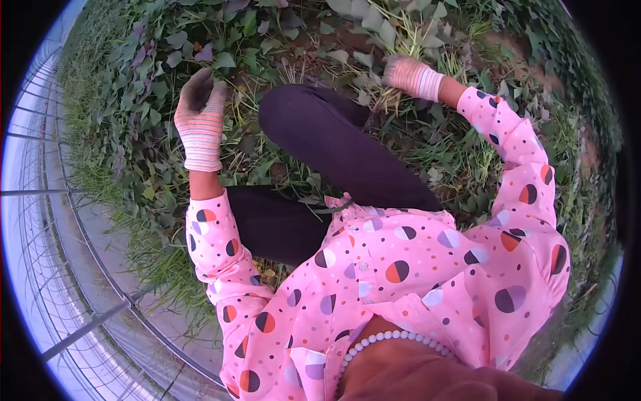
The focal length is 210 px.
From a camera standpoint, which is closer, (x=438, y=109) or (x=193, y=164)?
(x=193, y=164)

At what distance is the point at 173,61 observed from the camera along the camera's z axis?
1.429 ft

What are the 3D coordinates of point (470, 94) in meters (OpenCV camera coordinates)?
(0.286, -0.193, 0.263)

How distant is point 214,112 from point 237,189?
26.4 cm

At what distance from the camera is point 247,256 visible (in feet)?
1.185

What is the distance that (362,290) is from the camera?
0.225m

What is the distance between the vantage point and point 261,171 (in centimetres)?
62.5

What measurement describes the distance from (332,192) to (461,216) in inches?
19.34

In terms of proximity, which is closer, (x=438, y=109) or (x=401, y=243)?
(x=401, y=243)

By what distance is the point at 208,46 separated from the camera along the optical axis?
0.437 m

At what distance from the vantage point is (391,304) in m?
0.160

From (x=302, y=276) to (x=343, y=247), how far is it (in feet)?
0.258

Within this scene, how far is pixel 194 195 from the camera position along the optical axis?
264mm

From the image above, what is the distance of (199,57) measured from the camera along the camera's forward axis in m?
0.440

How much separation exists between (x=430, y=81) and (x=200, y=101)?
1.415 feet

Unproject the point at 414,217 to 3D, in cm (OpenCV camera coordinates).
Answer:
(14.8, 2.9, 28.4)

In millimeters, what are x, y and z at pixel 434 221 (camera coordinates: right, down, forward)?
(172, 33, 264)

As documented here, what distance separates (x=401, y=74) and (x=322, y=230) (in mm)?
416

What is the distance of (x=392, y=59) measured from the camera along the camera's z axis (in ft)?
1.145

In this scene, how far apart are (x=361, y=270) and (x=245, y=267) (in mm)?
204
